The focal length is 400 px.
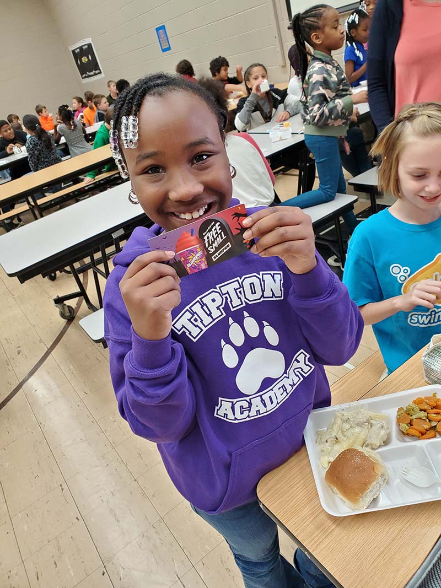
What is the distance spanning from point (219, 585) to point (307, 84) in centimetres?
270

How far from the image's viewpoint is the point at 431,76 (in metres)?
1.74

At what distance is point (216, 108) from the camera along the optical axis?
2.52ft

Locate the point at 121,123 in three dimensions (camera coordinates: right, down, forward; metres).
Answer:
(-0.17, -0.29, 0.68)

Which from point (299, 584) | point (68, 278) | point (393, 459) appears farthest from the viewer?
point (68, 278)

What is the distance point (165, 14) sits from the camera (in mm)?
7289

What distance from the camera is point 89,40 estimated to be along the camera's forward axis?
1013 centimetres

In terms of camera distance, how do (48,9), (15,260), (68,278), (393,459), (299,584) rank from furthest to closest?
(48,9), (68,278), (15,260), (299,584), (393,459)

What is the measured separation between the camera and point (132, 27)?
8297 mm

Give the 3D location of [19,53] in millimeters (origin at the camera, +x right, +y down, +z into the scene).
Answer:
(-5651, -6759, 11219)

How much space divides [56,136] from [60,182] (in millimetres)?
3547

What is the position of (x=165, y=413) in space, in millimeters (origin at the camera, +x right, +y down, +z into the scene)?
(-96, 208, 694)

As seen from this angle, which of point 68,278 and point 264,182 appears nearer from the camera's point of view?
point 264,182

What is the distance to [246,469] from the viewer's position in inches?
31.2

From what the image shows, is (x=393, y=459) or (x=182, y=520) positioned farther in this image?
(x=182, y=520)

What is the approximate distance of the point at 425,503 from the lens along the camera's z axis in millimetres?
712

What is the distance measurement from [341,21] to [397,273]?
5.01 m

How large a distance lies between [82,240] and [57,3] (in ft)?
37.6

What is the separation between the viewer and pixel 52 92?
1202 cm

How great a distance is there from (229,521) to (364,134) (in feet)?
14.3

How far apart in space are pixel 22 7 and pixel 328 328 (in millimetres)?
13920

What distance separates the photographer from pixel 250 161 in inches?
98.5
